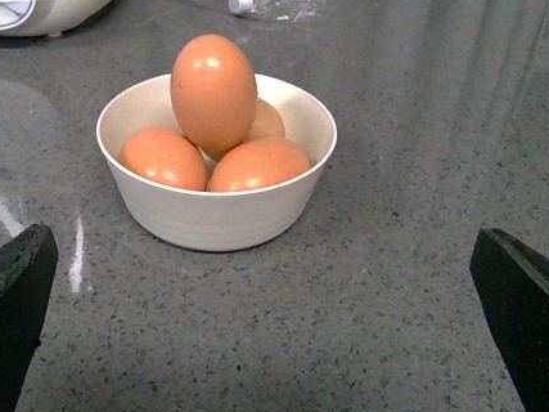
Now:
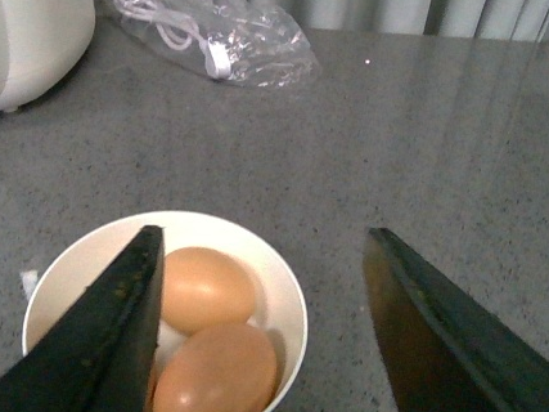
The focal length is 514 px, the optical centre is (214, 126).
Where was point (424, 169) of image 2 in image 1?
[433, 74]
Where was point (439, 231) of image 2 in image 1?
[447, 112]
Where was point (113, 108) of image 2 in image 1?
[147, 35]
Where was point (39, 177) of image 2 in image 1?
[86, 78]
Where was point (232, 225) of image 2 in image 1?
[266, 77]
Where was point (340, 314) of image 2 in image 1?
[361, 162]
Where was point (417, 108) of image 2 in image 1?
[425, 35]
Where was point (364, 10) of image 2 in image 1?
out of view
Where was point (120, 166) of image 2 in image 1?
[158, 71]
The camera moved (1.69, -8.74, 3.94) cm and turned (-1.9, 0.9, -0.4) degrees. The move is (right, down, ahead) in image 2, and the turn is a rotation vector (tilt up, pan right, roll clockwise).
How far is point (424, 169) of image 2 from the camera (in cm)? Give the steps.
Match in image 1: (433, 74)
Lens distortion: small
Without the rotation = (433, 74) rotated by (1.9, -0.9, 0.4) degrees = (425, 59)
Shift in y = 59 − 169 = -110 px
Pixels from centre = 59 − 126 = -67 px
Depth = (focal length × move down − pixels from centre × move ahead) / shift = (514 × (-8.74) − (-67) × 3.94) / (-110) = (-4492.36 − (-263.98)) / (-110) = -4228.38 / (-110) = 38.4 cm
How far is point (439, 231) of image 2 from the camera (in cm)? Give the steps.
Match in image 1: (447, 112)
Lens distortion: small
Without the rotation = (447, 112) rotated by (1.9, -0.9, 0.4) degrees = (438, 97)
Shift in y = 97 − 231 = -134 px
Pixels from centre = 97 − 126 = -29 px
Depth = (focal length × move down − pixels from centre × move ahead) / shift = (514 × (-8.74) − (-29) × 3.94) / (-134) = (-4492.36 − (-114.26)) / (-134) = -4378.1 / (-134) = 32.7 cm
